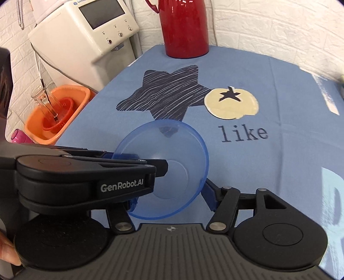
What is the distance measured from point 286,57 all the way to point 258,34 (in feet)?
0.39

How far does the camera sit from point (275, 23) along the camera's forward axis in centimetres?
29.7

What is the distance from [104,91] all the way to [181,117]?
221 millimetres

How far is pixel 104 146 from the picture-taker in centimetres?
26.3

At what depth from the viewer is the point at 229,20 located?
36.6 centimetres

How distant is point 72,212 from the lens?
0.05m

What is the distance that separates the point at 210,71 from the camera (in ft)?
1.17

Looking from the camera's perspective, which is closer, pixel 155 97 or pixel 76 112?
pixel 155 97

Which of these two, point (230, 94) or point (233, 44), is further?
point (233, 44)

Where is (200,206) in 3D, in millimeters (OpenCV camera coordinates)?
(35, 82, 186)

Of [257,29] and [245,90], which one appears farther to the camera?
[257,29]

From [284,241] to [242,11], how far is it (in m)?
0.53

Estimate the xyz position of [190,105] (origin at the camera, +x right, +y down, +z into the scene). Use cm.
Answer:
(3.4, -6.4, 29.1)

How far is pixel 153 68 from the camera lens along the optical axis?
1.305ft

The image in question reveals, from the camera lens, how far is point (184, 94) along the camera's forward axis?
31.2cm

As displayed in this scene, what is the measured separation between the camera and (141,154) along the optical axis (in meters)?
0.16

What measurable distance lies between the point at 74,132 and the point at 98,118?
6.3 centimetres
